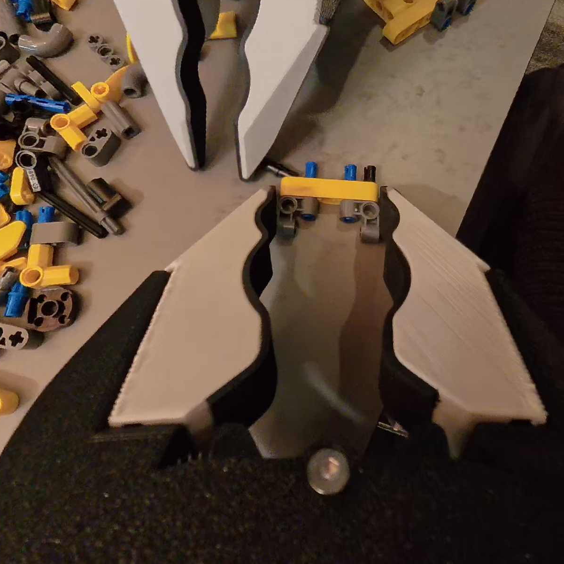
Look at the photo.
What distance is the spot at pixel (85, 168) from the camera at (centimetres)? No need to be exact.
16 centimetres

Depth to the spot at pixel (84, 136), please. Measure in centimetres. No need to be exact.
16 centimetres

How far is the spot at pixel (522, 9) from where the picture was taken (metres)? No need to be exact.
0.16 metres

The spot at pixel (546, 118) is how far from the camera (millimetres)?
255 millimetres

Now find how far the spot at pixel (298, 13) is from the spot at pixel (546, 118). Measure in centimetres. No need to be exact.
26 centimetres

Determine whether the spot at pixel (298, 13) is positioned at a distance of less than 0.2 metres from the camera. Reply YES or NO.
YES

